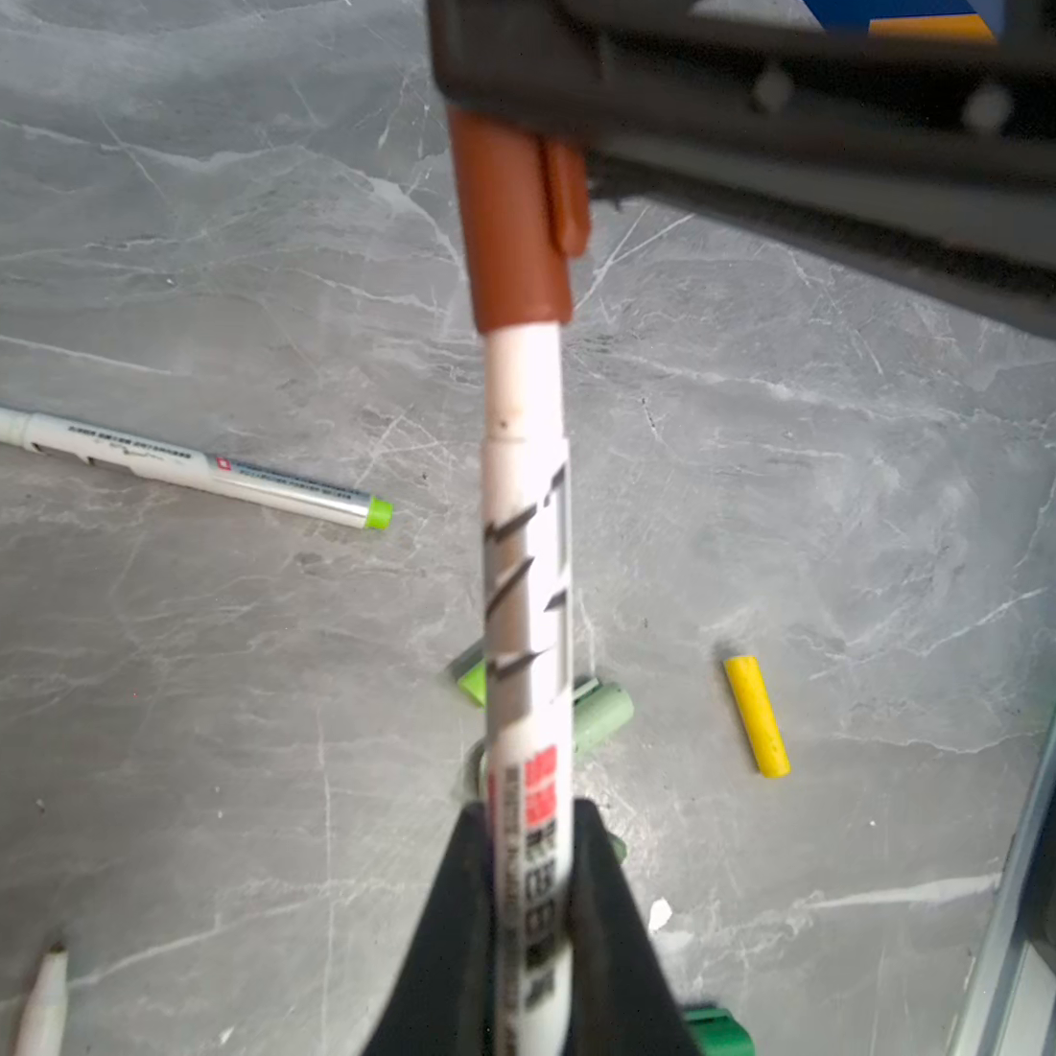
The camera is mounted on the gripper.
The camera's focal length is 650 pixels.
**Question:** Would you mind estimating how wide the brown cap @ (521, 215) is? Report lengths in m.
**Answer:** 0.013 meters.

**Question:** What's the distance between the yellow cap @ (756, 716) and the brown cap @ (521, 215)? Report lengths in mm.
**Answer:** 225 millimeters.

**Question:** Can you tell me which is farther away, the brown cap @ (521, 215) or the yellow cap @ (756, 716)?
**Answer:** The yellow cap.

